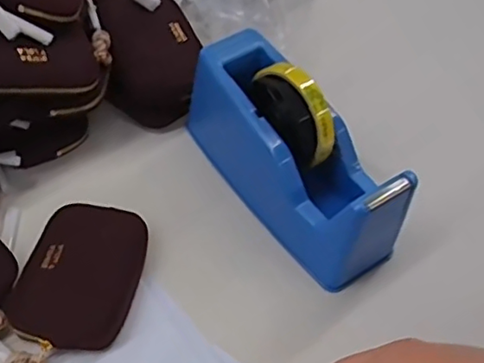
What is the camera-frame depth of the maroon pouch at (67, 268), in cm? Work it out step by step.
Edge pixels: (121, 209), (52, 346)
Physical size across the line of sight ~ 11.4 cm
Size in the image = sqrt((121 - 52)**2 + (346 - 209)**2) = 153 px
Focal length ~ 590 px
Distance = focal length * physical size / size in the image = 590 * 11.4 / 153 = 44.0 cm
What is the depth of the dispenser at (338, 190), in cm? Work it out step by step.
Edge pixels: (199, 61), (392, 254)
Physical size across the line of sight ~ 21.5 cm
Size in the image = sqrt((392 - 199)**2 + (254 - 61)**2) = 273 px
Distance = focal length * physical size / size in the image = 590 * 21.5 / 273 = 46.5 cm
